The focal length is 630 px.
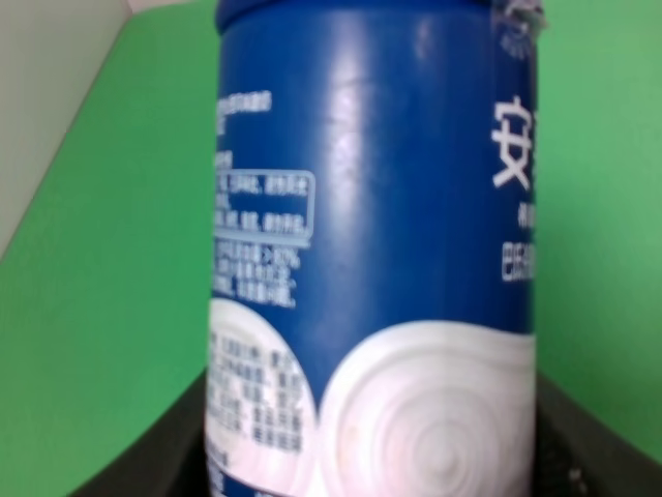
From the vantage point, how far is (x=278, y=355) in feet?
0.260

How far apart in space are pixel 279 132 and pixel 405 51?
0.71 inches

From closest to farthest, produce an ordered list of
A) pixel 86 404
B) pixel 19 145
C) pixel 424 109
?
1. pixel 424 109
2. pixel 86 404
3. pixel 19 145

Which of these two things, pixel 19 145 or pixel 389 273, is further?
pixel 19 145

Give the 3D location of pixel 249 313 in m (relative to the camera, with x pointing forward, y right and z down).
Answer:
(0.082, -0.011, 0.009)

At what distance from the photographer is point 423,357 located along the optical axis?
0.248 ft

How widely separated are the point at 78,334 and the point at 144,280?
0.108 ft

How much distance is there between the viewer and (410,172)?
0.245 ft

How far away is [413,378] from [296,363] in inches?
0.57

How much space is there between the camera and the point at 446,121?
0.075 metres

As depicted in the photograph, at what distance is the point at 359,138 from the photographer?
0.248ft

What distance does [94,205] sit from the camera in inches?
11.77

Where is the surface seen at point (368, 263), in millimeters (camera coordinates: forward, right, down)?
(76, 5, 2)

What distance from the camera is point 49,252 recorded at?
290 mm

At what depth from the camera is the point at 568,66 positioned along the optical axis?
0.250 metres

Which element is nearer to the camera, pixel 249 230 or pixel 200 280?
pixel 249 230

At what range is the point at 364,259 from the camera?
0.076 m

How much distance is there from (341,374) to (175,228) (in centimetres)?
21.1

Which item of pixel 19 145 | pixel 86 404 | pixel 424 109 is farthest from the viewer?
pixel 19 145

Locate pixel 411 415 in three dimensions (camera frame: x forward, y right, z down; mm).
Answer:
(76, 10, 21)

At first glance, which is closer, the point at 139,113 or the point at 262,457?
the point at 262,457

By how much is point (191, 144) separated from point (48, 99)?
8.6 cm

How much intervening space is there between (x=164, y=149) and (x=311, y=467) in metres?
0.250
